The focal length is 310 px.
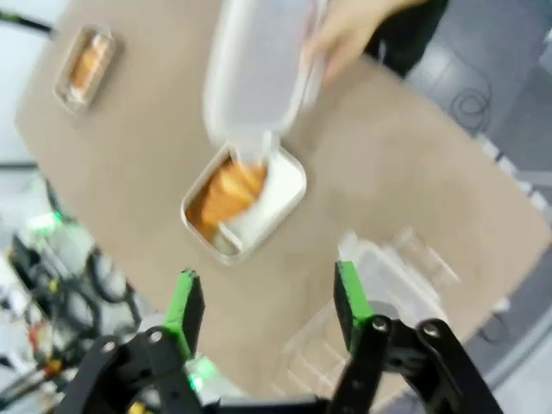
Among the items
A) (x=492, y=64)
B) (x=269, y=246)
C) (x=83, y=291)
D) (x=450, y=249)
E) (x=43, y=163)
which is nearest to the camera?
(x=450, y=249)

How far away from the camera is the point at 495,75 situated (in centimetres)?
105.9

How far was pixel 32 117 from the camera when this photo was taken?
66.0cm

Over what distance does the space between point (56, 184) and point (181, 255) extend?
1.342 feet

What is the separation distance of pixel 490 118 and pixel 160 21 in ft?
4.257

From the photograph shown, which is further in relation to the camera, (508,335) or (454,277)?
(508,335)

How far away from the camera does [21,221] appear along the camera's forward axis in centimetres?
70.5

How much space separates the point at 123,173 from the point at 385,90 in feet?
1.618

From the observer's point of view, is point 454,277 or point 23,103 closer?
point 454,277

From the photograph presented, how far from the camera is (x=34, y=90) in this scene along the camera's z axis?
0.653 m

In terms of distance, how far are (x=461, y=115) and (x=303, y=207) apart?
1080 millimetres

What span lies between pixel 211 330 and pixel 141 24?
63.0cm

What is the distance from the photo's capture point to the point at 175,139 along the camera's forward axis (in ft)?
1.723

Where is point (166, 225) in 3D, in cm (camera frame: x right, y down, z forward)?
(-19.9, 2.1, 54.8)

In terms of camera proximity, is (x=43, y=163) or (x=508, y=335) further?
(x=508, y=335)

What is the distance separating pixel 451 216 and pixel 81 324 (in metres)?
1.052

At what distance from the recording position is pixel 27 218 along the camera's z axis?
28.46 inches

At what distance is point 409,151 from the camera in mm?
419

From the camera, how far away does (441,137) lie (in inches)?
15.87

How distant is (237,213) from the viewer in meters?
0.482

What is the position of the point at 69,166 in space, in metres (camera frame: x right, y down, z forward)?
(-0.481, -0.110, 0.617)

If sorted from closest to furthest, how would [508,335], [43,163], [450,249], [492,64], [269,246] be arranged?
1. [450,249]
2. [269,246]
3. [43,163]
4. [492,64]
5. [508,335]

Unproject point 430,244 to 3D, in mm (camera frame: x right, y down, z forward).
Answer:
(228, 45, 424)
